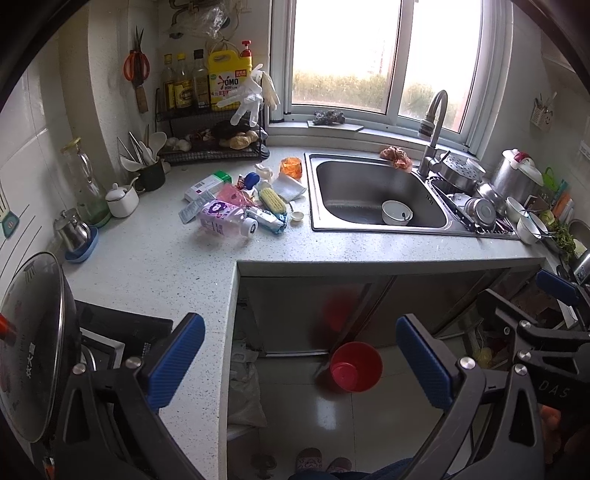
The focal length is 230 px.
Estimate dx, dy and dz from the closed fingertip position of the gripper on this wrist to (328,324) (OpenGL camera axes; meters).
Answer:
(0.097, -0.215, -0.551)

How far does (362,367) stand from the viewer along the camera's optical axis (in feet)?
2.802

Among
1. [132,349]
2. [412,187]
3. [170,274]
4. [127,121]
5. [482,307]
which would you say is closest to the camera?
[482,307]

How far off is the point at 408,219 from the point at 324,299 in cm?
44.3

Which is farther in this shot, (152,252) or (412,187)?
(412,187)

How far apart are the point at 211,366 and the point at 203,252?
226mm

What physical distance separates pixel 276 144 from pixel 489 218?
2.651 feet

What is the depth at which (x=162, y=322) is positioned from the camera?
0.993 feet

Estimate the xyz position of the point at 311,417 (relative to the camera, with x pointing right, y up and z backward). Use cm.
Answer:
(5.4, -75.5, -77.1)

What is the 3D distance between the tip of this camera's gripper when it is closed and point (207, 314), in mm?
259

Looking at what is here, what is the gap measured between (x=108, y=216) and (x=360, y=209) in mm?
879

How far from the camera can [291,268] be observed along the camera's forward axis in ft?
1.396

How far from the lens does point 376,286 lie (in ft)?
1.694

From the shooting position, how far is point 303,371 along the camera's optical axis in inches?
36.48

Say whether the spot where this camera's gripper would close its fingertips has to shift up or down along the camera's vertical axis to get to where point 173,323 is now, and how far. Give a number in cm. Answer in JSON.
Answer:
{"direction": "down", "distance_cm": 9.1}

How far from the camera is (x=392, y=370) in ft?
3.034

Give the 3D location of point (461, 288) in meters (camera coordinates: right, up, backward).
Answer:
(0.536, -0.138, -0.586)

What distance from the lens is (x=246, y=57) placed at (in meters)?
0.486

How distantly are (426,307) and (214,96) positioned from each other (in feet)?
3.269

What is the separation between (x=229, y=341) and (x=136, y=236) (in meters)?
0.347

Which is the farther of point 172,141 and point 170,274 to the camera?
point 172,141

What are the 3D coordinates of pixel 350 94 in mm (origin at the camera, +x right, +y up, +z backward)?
(213, 620, -740)

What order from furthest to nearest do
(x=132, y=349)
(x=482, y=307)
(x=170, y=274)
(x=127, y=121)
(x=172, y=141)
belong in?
(x=172, y=141) > (x=127, y=121) > (x=170, y=274) > (x=132, y=349) > (x=482, y=307)

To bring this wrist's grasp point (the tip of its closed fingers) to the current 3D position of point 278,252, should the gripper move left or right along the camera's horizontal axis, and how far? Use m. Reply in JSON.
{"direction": "left", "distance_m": 0.039}

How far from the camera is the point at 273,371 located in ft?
3.002

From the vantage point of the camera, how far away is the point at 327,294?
53.0 cm

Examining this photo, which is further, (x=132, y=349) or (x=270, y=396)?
(x=270, y=396)
